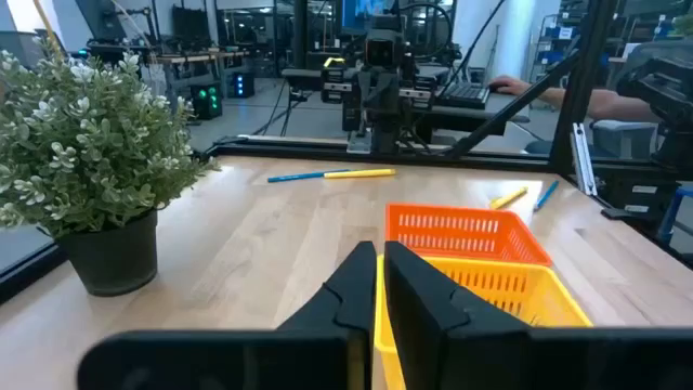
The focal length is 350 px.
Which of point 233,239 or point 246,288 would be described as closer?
point 246,288

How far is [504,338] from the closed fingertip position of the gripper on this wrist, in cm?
6.9

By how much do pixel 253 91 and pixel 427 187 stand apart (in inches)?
193.73

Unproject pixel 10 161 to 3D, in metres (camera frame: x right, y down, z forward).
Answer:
(-0.238, -0.025, 0.243)

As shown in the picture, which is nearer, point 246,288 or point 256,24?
point 246,288

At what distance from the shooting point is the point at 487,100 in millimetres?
1098

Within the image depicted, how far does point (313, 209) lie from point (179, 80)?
15.078ft

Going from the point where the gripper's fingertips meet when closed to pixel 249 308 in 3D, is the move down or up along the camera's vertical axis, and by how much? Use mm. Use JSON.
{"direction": "down", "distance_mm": 86}

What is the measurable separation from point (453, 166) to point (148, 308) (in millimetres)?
604

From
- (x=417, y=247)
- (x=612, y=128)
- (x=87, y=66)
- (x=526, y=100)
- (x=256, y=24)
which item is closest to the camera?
(x=87, y=66)

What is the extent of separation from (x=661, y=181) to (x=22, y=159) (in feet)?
3.23

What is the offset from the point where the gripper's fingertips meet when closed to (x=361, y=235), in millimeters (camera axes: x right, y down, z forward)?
(6, 31, 359)

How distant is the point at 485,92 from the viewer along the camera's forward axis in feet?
3.76

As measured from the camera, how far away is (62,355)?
0.904 ft

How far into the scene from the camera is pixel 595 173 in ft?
2.37

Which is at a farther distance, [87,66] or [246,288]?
[246,288]

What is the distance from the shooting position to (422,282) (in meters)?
0.08

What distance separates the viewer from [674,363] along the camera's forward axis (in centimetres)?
3.6

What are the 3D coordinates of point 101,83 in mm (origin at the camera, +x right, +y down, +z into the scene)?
(-184, -84, 256)

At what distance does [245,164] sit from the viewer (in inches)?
28.18

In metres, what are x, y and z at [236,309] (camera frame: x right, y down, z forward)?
(-0.107, 0.106, 0.331)

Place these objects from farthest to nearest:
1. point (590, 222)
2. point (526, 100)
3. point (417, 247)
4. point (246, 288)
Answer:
1. point (526, 100)
2. point (590, 222)
3. point (417, 247)
4. point (246, 288)

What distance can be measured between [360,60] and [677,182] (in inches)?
27.19

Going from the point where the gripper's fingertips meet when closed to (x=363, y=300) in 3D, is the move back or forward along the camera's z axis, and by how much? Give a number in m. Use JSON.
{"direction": "back", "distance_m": 0.042}

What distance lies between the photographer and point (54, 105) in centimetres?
24.2

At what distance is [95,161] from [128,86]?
69 millimetres

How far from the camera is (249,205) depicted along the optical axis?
543mm
